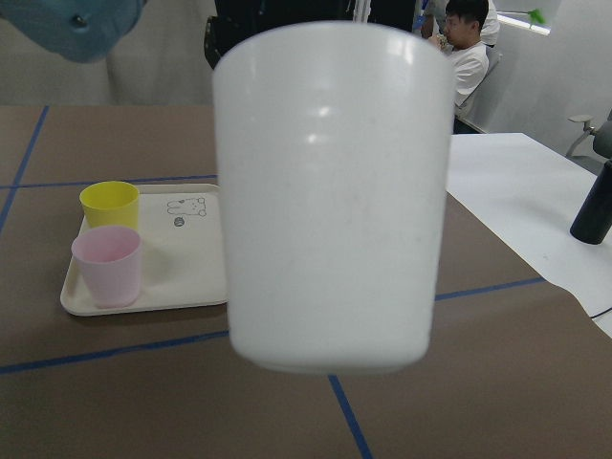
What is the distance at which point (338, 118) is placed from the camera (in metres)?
0.124

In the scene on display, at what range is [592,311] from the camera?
80.9cm

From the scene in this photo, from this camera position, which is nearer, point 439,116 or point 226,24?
point 439,116

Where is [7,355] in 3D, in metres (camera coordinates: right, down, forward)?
(-0.329, 0.140, 0.482)

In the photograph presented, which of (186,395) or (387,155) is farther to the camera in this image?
(186,395)

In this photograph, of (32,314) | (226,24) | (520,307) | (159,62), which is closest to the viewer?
(226,24)

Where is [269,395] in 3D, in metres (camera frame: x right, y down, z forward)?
(-0.041, 0.180, 0.476)

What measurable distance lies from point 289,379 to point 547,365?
32.5 centimetres

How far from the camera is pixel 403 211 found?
131 mm

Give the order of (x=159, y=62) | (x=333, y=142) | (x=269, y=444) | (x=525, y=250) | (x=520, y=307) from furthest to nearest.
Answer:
(x=159, y=62) > (x=525, y=250) > (x=520, y=307) > (x=269, y=444) > (x=333, y=142)

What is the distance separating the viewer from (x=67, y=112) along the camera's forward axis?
1.047 metres

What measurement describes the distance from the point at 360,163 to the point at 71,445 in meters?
0.429

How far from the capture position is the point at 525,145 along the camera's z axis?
57.67 inches

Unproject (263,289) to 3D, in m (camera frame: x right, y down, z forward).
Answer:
(-0.013, 0.018, 0.133)

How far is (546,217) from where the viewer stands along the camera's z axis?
1080mm

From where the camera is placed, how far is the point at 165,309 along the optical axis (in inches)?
22.19

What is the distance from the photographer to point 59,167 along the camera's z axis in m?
0.829

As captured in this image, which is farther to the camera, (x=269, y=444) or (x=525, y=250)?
(x=525, y=250)

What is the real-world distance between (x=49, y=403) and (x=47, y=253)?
259mm

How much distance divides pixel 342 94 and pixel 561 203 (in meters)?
1.217

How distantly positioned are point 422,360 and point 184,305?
11.98 inches

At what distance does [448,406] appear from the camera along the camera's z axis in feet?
1.600

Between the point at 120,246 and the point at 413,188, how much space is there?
0.511 m
